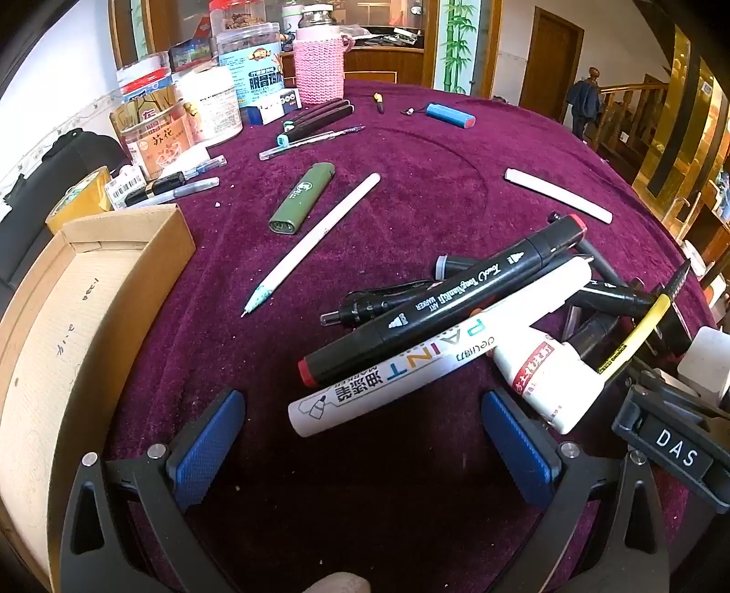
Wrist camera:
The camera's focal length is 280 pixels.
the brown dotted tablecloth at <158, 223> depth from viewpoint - not in frame
purple velvet tablecloth pixel - <433, 173>
d_depth(point <362, 117>, the white paint marker at <437, 354>) - 222 mm
white tube pixel - <546, 382>
d(the black red-capped art marker at <442, 302>, point <229, 90>) - 362 mm
